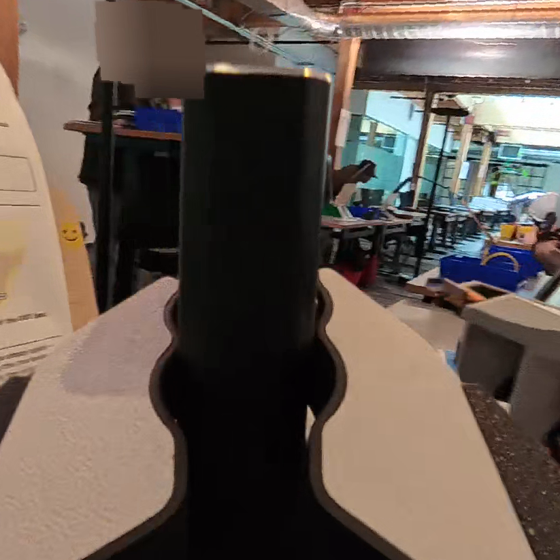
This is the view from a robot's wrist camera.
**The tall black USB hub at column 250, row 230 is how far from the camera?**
About 8.7 cm from the camera.

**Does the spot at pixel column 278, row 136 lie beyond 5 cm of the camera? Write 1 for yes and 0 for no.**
1

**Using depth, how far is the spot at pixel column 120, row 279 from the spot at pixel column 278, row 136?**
Straight line: 281.3 cm.

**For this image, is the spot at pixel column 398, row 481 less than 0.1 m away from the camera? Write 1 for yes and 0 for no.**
1

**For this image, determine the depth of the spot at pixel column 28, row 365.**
Roughly 40.7 cm.

